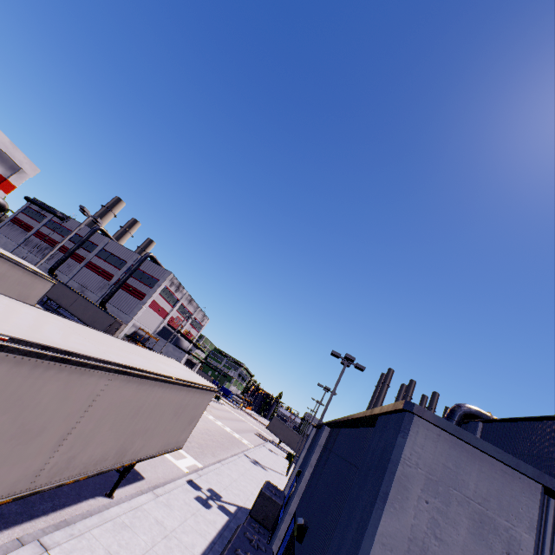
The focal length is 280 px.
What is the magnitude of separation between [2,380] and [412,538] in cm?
542

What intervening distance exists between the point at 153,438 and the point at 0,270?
12114 mm

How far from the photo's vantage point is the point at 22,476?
16.8ft

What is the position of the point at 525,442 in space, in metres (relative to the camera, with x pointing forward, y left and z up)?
(12.27, -10.98, -7.30)

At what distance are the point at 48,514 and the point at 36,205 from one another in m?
72.8

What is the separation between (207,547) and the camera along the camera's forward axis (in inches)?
351

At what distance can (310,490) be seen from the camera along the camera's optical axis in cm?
718

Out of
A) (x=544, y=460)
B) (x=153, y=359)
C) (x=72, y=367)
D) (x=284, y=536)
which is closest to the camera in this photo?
(x=72, y=367)

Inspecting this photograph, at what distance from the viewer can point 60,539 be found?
591cm

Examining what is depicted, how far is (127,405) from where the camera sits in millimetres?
7160

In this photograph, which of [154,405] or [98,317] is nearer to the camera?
[154,405]

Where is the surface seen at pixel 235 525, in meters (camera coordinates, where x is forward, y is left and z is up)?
(11.48, 1.74, -10.28)

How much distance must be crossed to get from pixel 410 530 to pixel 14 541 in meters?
8.01

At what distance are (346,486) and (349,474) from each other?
0.20 metres

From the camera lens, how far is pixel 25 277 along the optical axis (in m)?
15.0

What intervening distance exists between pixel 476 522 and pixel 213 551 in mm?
10518

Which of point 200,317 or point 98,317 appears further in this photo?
point 200,317

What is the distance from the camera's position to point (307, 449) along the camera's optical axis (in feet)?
50.5

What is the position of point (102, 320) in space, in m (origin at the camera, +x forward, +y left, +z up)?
(37.97, 23.91, -5.87)

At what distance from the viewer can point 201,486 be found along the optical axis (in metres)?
13.2

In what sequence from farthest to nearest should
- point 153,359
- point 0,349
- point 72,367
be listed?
point 153,359, point 72,367, point 0,349

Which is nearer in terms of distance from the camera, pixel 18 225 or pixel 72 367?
pixel 72 367

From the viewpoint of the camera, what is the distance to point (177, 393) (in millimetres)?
9422
